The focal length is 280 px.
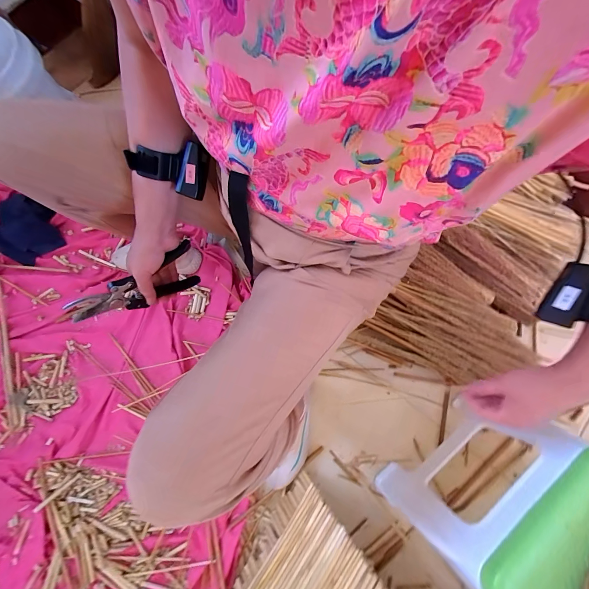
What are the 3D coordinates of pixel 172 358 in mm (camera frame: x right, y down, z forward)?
(-303, 157, 704)

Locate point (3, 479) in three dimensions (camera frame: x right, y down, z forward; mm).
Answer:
(-678, 430, 662)

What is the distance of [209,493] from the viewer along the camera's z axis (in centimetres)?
25.1

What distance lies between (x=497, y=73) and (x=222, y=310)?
68.0cm

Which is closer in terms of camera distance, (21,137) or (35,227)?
(21,137)

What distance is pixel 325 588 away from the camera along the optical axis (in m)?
0.47

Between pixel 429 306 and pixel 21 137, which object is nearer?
pixel 21 137

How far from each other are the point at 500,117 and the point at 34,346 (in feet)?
3.22

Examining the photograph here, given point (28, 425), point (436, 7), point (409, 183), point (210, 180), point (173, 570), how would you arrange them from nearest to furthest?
point (436, 7) → point (409, 183) → point (210, 180) → point (173, 570) → point (28, 425)

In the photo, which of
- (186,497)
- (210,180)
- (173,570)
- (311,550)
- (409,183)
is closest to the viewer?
(409,183)

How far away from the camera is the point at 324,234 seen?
32.2cm

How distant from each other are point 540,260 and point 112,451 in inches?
44.76

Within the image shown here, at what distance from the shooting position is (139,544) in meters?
0.61

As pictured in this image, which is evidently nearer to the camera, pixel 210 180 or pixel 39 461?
pixel 210 180

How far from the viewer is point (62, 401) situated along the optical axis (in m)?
0.70

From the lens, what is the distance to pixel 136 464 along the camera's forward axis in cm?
26.1

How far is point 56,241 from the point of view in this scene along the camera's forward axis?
0.80 meters

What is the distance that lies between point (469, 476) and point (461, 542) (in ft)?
1.00

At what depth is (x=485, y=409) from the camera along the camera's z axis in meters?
0.39

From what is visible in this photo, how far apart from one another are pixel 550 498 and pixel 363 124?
48.3cm

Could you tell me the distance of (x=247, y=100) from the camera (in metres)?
0.21

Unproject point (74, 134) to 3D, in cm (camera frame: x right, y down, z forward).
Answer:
(-44.8, -32.7, 57.9)

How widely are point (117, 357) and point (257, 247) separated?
575mm
